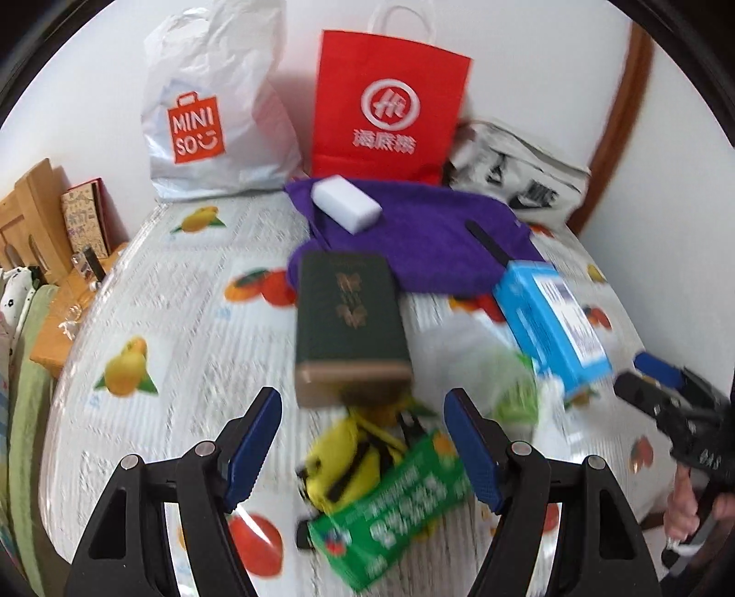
(1) How far away does the point at (135, 293) sit from the point where this was shot?
[a] 25.1 centimeters [b] 45.9 centimeters
Solution: [a]
(2) Which has the larger depth value, the point at (572, 339) or the point at (326, 317)?
[a] the point at (572, 339) [b] the point at (326, 317)
Solution: [a]
(3) How far does the point at (127, 255) lie from the point of view of this shot?
[a] 17.6 centimeters [b] 46.0 centimeters [c] 28.5 centimeters
Solution: [c]
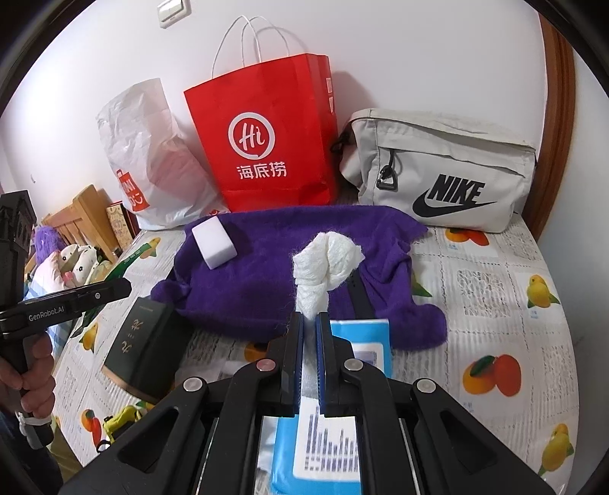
(4) How far away does the point at (238, 157) sit from the point where this was shot?
[a] 60.5 centimeters [b] 37.0 centimeters
Solution: [b]
(5) Which has the larger depth value, the point at (197, 246) or the point at (312, 456)?
[a] the point at (312, 456) [b] the point at (197, 246)
Solution: [b]
(6) How far does the point at (441, 211) lie from the point of view of this shot?
[a] 64.5 centimeters [b] 31.7 centimeters
Solution: [b]
